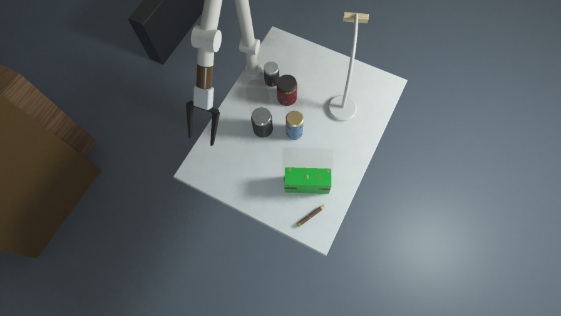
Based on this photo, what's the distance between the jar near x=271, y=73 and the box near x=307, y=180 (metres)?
0.46 meters.
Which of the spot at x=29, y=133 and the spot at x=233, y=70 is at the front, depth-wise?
The spot at x=29, y=133.
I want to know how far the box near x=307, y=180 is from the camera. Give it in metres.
1.30 meters.
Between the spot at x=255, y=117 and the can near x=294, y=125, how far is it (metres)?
0.15 meters.
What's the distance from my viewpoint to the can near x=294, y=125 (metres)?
1.35 meters.
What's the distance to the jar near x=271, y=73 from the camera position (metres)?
1.47 meters.
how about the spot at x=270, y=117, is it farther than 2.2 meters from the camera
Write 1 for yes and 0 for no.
0
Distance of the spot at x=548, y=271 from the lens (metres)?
2.06 meters.
